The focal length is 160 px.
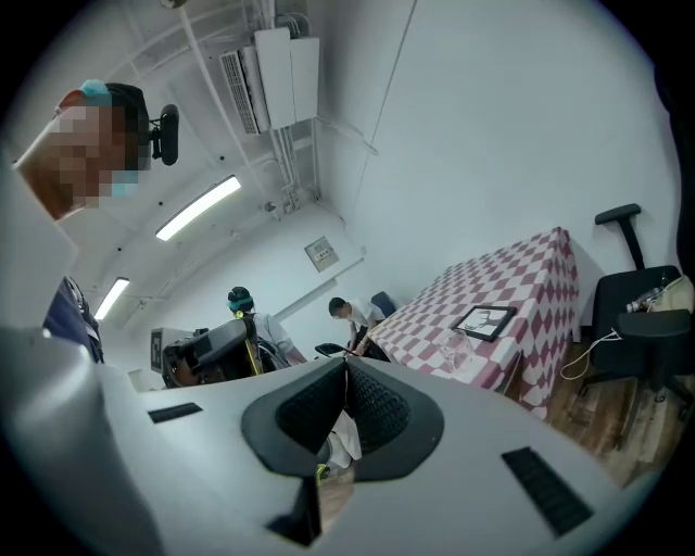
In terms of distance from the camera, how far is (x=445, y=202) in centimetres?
108.7

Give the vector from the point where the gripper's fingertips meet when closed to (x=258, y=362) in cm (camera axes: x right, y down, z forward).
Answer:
(-10.9, 6.2, 8.0)

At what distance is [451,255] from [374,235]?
127.5 cm

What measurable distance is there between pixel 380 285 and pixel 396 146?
241.1 cm

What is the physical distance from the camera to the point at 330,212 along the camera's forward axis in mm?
3239

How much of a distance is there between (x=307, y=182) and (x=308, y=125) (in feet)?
3.530

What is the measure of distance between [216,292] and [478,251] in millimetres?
3890

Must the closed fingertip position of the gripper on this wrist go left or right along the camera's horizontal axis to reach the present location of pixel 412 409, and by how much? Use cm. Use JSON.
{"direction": "right", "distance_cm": 3.4}

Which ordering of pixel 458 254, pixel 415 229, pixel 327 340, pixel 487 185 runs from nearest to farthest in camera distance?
1. pixel 487 185
2. pixel 458 254
3. pixel 415 229
4. pixel 327 340

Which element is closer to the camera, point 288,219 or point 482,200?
point 482,200

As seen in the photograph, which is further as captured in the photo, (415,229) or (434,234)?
(415,229)

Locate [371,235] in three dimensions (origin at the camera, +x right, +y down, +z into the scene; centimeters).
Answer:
(38.5, -61.7, 246.6)

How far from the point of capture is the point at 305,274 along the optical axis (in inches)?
117.08

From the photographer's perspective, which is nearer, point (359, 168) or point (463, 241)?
point (463, 241)

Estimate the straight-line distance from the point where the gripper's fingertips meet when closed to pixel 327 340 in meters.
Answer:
2.985

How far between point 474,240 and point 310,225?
278.7cm

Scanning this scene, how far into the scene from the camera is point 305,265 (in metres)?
2.999

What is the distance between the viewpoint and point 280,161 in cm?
195.2

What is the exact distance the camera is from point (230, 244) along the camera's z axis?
9.248 ft

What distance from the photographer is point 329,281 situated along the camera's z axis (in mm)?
3021

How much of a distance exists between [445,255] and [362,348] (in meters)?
1.294

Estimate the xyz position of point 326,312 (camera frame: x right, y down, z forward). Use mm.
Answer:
(-376, 678, 2927)

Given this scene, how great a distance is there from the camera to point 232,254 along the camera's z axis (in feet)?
9.206

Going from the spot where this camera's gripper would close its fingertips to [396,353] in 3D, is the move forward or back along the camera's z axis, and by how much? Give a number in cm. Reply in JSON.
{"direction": "forward", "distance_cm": 59.3}

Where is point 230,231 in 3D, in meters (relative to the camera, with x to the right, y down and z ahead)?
(-2.043, -0.761, 2.482)

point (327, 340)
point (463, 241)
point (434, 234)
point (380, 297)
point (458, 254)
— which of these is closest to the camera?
point (463, 241)

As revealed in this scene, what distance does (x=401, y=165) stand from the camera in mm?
1228
